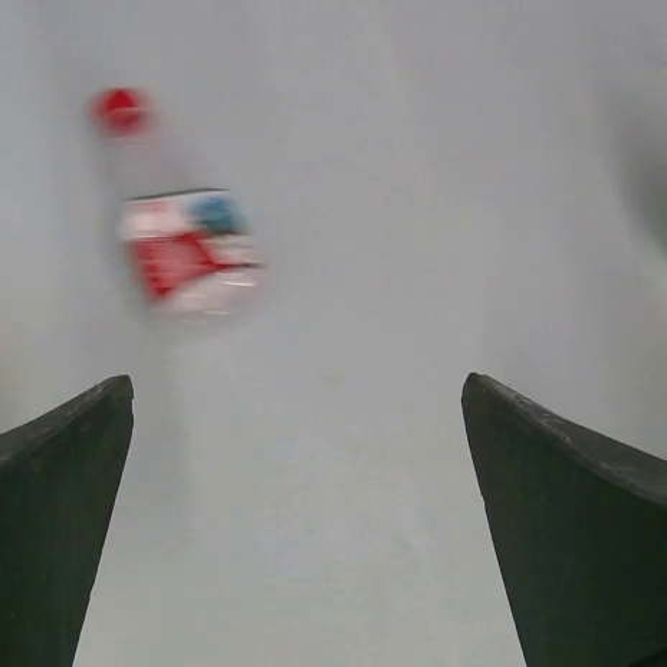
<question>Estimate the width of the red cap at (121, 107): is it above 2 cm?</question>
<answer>Yes</answer>
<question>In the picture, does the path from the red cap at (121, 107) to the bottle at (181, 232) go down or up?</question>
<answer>down</answer>
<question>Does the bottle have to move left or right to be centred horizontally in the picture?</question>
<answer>right</answer>
